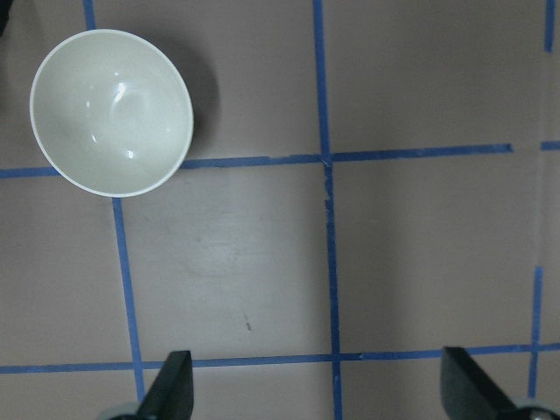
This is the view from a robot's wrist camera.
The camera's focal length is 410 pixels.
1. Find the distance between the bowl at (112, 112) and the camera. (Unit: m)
0.441 m.
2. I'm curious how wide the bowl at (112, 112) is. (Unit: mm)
154 mm.
